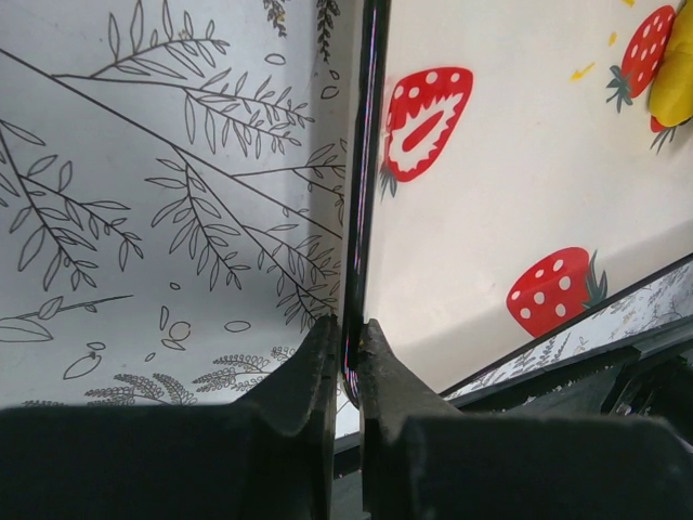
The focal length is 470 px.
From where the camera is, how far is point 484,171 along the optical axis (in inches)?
6.39

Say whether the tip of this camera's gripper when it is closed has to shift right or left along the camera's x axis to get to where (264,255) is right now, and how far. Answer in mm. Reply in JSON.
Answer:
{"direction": "left", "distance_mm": 22}

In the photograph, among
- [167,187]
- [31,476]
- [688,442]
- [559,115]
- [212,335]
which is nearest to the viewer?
[31,476]

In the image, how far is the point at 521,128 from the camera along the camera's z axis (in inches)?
6.44

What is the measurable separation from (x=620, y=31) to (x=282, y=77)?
0.459ft

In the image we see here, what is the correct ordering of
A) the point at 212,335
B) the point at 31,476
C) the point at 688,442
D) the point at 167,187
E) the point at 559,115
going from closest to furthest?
the point at 31,476 → the point at 167,187 → the point at 212,335 → the point at 559,115 → the point at 688,442

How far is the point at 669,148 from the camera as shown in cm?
23.9

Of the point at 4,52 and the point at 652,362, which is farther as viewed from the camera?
the point at 652,362

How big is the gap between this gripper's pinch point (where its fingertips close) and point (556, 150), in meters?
0.109

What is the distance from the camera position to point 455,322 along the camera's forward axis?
0.195 meters

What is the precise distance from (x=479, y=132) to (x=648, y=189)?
151mm

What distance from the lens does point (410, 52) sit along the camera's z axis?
123 millimetres

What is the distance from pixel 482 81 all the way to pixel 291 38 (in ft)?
0.215

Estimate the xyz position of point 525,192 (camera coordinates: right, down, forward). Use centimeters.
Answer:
(7.1, -2.7, 18.3)

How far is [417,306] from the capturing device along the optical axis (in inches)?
6.89

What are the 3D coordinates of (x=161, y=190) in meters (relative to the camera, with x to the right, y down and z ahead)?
(-0.041, -0.015, 0.104)

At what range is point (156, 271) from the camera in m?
0.111

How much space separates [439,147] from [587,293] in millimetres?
169

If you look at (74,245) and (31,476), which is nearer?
(31,476)

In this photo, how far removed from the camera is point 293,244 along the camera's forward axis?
0.131m

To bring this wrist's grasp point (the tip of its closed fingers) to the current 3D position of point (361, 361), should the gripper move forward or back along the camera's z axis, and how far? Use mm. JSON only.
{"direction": "back", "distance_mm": 48}

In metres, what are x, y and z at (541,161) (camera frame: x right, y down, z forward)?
(0.076, -0.038, 0.180)

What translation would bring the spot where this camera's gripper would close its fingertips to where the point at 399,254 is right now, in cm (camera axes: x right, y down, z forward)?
(1.8, -2.2, 0.7)

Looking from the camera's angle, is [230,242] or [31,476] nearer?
[31,476]

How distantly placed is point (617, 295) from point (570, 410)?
0.106m

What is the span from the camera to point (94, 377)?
114 mm

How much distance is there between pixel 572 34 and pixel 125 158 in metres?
0.146
